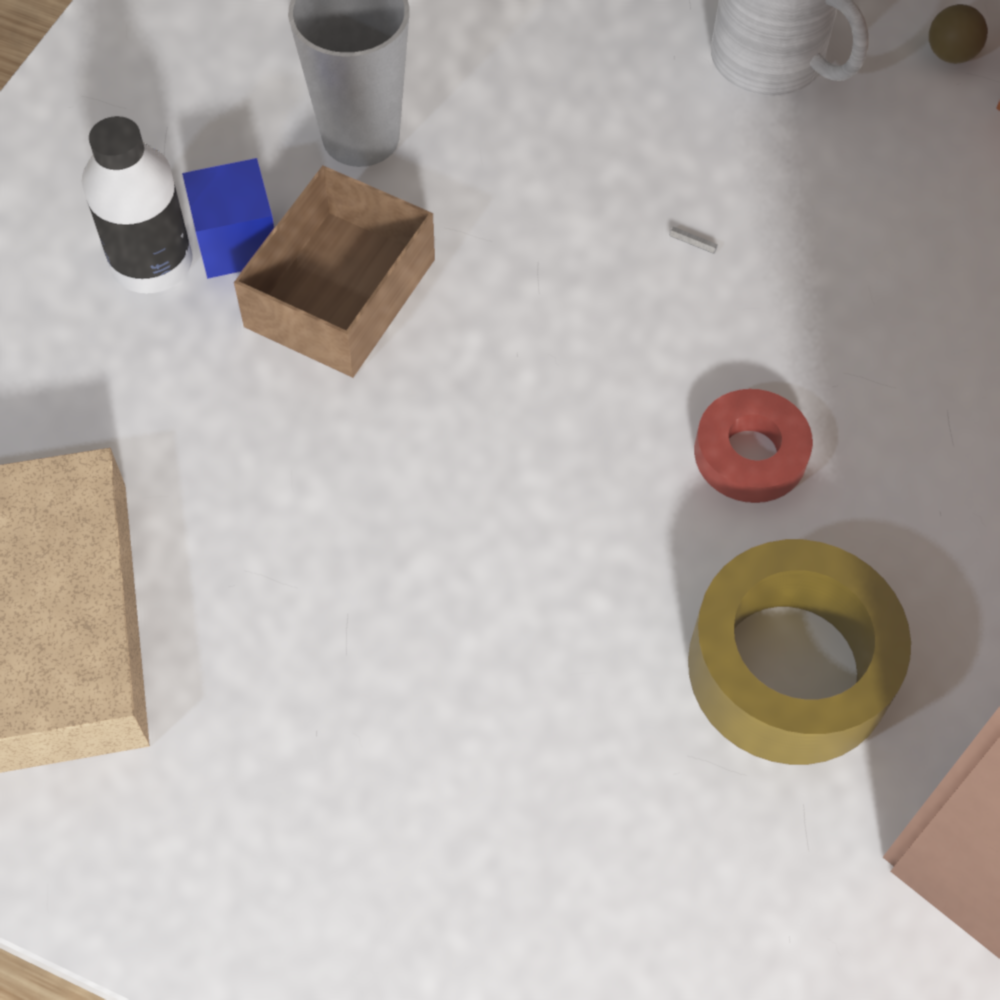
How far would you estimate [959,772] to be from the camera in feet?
2.372

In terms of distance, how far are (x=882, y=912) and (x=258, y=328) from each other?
19.89 inches

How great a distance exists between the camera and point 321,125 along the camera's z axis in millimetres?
1050

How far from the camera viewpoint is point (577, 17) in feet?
3.746

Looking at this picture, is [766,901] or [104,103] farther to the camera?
[104,103]

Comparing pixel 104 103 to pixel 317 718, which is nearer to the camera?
pixel 317 718

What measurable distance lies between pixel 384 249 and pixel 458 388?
0.379 feet

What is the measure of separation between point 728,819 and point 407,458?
0.939 ft

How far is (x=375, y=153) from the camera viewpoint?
3.491 feet

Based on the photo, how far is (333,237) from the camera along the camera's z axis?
1.041m

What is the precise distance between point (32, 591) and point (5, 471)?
0.079 metres

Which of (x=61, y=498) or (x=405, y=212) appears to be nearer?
(x=61, y=498)

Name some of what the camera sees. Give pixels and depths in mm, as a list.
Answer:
- tray [336,270]: 1028 mm

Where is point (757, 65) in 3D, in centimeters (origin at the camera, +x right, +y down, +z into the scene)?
(17.5, -29.5, 108.6)

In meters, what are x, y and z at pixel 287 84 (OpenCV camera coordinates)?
(-0.147, -0.288, 1.108)

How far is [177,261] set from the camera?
1011mm

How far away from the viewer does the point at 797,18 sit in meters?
1.046

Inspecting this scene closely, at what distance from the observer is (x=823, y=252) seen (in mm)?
1043
